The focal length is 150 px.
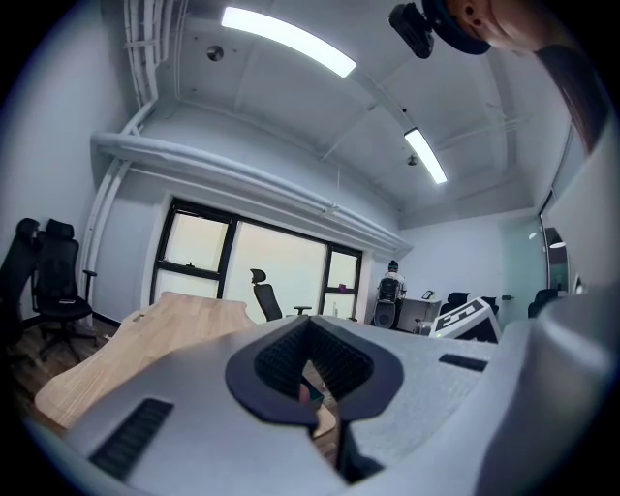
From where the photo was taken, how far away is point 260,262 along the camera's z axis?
2125 mm

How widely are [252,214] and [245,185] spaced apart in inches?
16.87

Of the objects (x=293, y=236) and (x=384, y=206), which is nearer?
(x=293, y=236)

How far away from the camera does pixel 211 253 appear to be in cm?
178.5

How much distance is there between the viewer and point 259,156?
5.750 ft

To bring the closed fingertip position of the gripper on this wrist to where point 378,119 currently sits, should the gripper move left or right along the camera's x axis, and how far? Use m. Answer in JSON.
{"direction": "right", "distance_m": 1.005}

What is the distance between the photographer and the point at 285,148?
6.453 feet

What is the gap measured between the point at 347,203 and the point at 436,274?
2372 millimetres

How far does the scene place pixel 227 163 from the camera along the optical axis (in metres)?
1.188

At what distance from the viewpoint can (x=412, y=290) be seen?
9.106ft

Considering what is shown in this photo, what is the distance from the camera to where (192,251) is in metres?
1.655

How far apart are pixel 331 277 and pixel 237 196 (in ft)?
6.948

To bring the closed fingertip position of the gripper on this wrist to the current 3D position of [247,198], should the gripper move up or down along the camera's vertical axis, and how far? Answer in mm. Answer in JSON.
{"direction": "up", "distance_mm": 673}

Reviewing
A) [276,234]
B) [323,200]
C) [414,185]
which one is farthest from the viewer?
[414,185]

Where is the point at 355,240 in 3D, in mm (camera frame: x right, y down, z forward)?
(891, -100, 2746)

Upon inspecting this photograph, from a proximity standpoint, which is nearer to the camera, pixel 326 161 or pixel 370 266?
pixel 326 161

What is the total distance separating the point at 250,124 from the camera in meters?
1.696

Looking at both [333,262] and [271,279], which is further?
[333,262]

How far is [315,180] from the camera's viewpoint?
2193mm

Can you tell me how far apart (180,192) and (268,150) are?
50.85 inches

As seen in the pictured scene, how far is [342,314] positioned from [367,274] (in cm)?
98.7

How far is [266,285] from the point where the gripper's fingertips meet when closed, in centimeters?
188.7

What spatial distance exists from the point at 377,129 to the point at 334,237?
75.35 inches

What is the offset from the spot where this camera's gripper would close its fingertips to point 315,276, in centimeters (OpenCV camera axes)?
(10.7, 50.3, 248.7)

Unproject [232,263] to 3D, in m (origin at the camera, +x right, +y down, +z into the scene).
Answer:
(-1.085, 0.243, 1.916)

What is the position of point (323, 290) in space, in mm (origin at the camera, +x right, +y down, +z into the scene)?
(258, 811, 2594)

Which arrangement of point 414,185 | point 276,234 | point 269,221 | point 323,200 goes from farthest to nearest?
point 414,185, point 276,234, point 269,221, point 323,200
